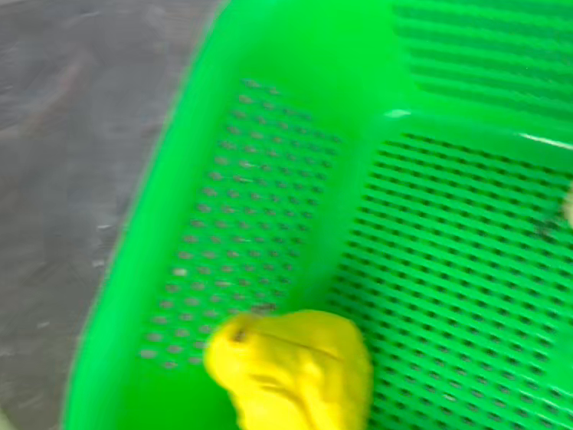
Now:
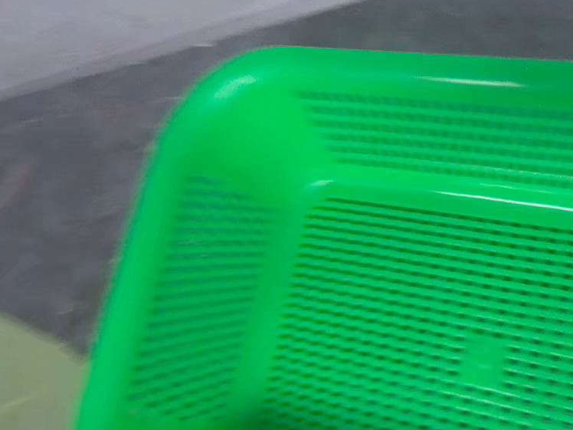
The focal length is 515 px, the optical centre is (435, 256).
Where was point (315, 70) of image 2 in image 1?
out of view
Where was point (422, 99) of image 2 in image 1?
[552, 1]
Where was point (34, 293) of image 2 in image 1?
[76, 203]
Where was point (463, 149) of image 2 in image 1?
out of view
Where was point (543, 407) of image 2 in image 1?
out of view
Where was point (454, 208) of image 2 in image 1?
[561, 164]
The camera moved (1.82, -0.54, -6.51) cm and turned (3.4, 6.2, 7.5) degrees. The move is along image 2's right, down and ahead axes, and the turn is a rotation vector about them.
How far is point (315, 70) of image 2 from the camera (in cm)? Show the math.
Match in image 1: out of view, so can't triangulate
Estimated depth ≈ 27.4 cm
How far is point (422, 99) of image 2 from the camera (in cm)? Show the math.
Match in image 1: (552, 1)
Lens distortion: small, but non-square pixels can throw off triangulation
Estimated depth ≈ 26.6 cm
